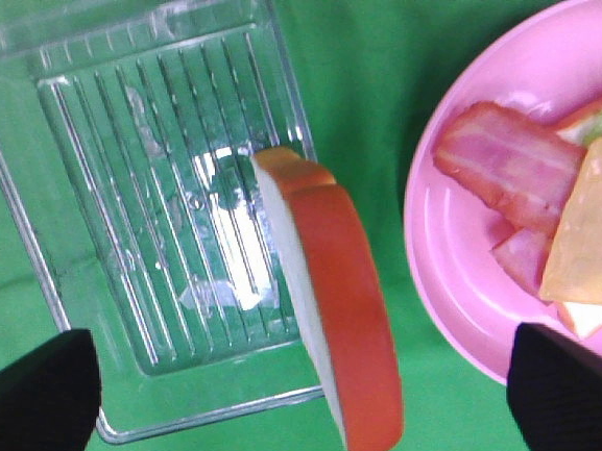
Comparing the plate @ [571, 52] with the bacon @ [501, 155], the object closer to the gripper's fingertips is the bacon.
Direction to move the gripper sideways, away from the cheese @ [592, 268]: left.
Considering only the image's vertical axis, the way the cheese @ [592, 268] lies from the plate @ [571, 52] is down.
